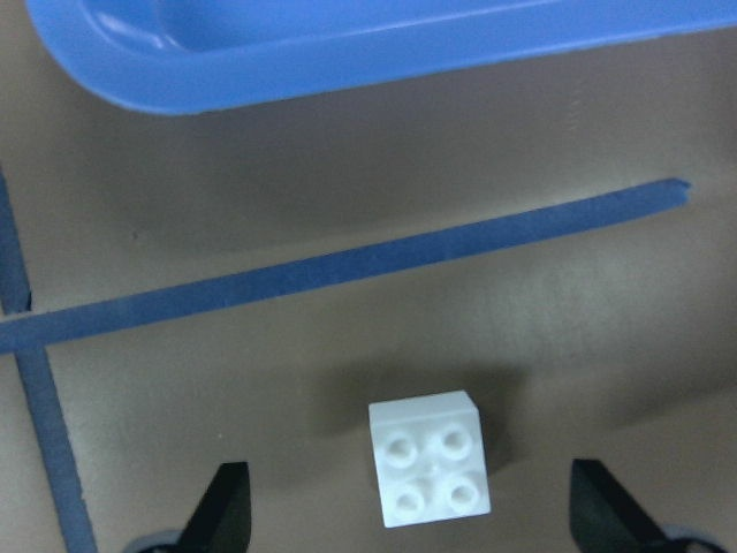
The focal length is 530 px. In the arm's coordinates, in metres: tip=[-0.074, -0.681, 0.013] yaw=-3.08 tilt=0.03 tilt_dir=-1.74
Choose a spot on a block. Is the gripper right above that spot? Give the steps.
Block: pixel (428, 471)
Spot straight below the gripper: (412, 469)
Gap right in the picture ≈ 0.005 m
Gap up in the picture ≈ 0.002 m
Picture right, in the arm's axes = (cos(yaw), sin(yaw)) = (cos(-3.08), sin(-3.08)) = (-0.998, -0.062)
Picture up, in the arm's axes = (-sin(yaw), cos(yaw)) = (0.062, -0.998)
Move = gap right × picture right + gap up × picture up = 0.005 × (-0.998, -0.062) + 0.002 × (0.062, -0.998) = (-0.005, -0.002) m
Target = tip + move = (-0.074, -0.681) + (-0.005, -0.002) = (-0.079, -0.683) m
Distance to move = √((-0.005)² + (-0.002)²) = 0.005 m
Lined up (within 0.02 m)? 0.005 < 0.02, so yes
